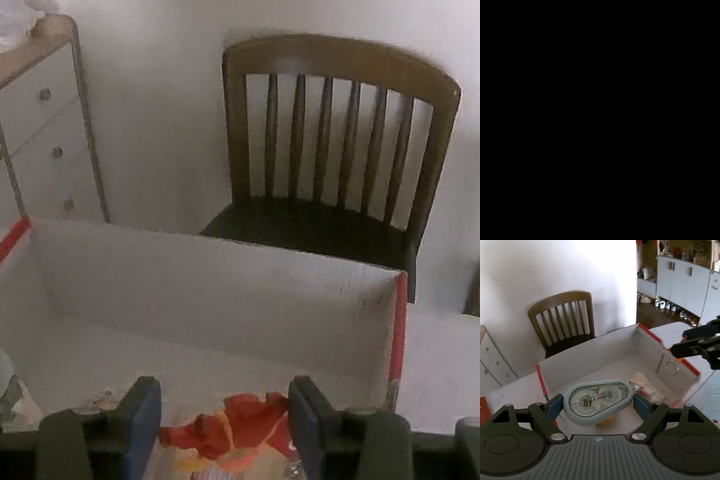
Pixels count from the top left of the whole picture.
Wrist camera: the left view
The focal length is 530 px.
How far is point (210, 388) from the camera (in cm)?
39.1
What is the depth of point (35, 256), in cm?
40.1
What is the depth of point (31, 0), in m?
1.020
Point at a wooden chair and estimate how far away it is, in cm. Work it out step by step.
Pixel: (339, 142)
Endpoints: (226, 128), (439, 180)
Apparent size = sqrt((439 - 226)^2 + (180 - 128)^2) = 219 px
Physical size ≈ 44.0 cm
Distance = focal length * physical size / apparent size = 530 * 44.0 / 219 = 106.5 cm
